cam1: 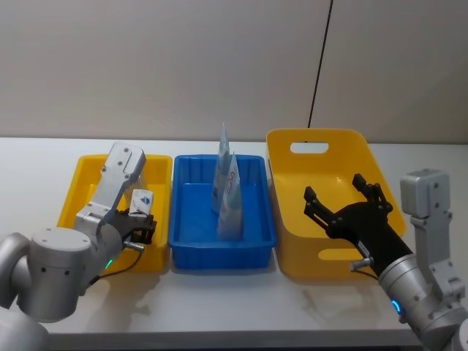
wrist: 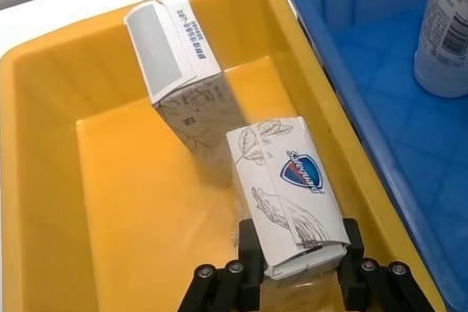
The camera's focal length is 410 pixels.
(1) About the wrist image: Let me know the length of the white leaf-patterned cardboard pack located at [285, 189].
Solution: 2.4 in
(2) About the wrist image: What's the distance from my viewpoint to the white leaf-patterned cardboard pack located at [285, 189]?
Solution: 6.1 in
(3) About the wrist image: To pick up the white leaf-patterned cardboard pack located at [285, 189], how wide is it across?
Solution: 1.3 in
